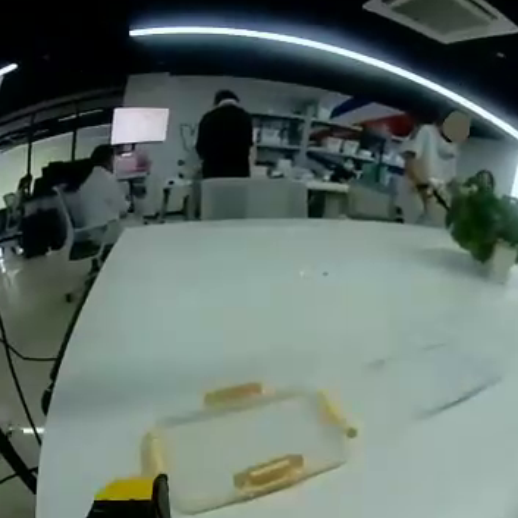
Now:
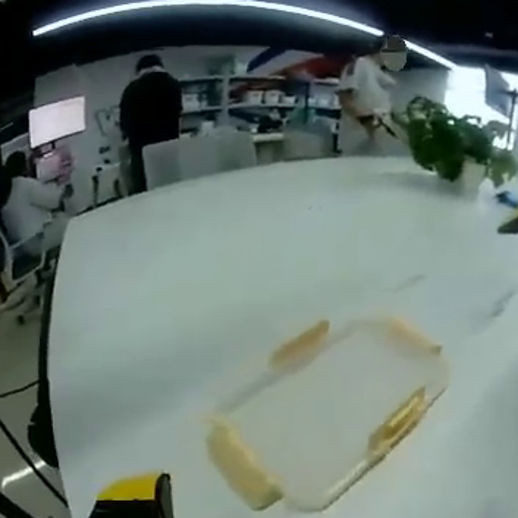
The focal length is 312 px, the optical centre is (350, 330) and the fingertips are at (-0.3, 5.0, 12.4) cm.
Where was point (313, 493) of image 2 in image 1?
[189, 502]
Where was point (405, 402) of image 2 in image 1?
[275, 460]
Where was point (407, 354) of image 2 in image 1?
[326, 428]
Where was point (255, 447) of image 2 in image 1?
[168, 459]
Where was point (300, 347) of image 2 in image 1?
[231, 396]
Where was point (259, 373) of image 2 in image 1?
[195, 408]
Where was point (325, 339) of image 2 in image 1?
[259, 397]
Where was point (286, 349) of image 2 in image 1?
[218, 395]
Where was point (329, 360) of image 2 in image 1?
[260, 413]
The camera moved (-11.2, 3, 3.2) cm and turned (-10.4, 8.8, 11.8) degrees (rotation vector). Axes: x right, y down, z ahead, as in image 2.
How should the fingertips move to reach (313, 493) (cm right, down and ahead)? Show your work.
In image 1: (189, 502)
Lens distortion: too large to triangulate
Estimated depth ≈ 17.2 cm
Right of the camera ≈ -2.3 cm
Down from the camera ≈ 10.0 cm
From the fingertips = (right, down, depth) - fingertips = (-2.3, 10.0, 17.2) - (-0.3, 5.0, 12.4) = (-2.0, 5.0, 4.8) cm
Between the fingers? no
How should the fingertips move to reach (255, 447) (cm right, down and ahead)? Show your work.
In image 1: (168, 459)
Lens distortion: too large to triangulate
Estimated depth ≈ 19.3 cm
Right of the camera ≈ -6.4 cm
Down from the camera ≈ 7.9 cm
From the fingertips = (right, down, depth) - fingertips = (-6.4, 7.9, 19.3) - (-0.3, 5.0, 12.4) = (-6.1, 2.9, 6.9) cm
Between the fingers? no
